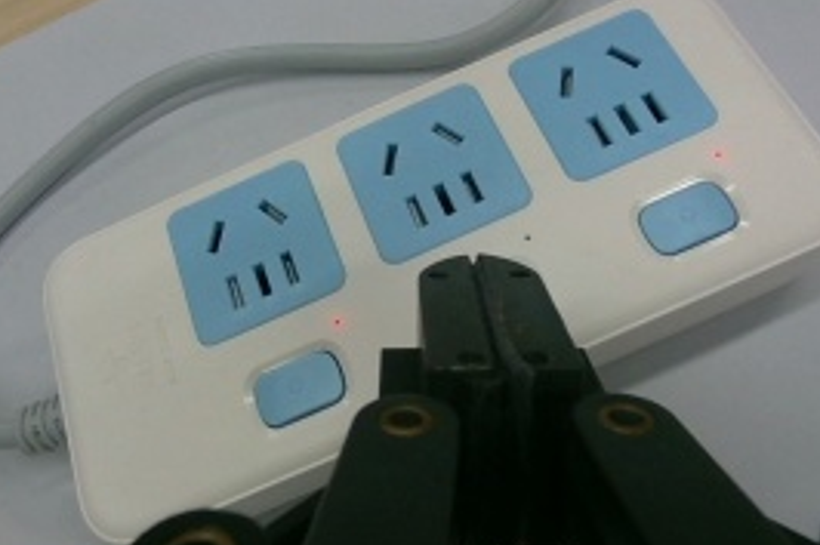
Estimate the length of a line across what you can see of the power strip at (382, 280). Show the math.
Actual span ≈ 16.3 cm
Edge pixels: (66, 419), (789, 103)
Span in pixels = √((789 - 66)² + (419 - 103)²) = 789 px
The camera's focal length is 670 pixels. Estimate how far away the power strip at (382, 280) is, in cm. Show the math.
Depth = focal length · actual span / span in pixels = 670 · 16.3 / 789 = 13.8 cm
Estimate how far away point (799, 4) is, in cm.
17.9
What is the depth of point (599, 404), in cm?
7.3
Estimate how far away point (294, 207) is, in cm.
14.7
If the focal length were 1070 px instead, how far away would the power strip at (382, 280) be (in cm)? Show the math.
Depth = focal length · actual span / span in pixels = 1070 · 16.3 / 789 = 22.1 cm
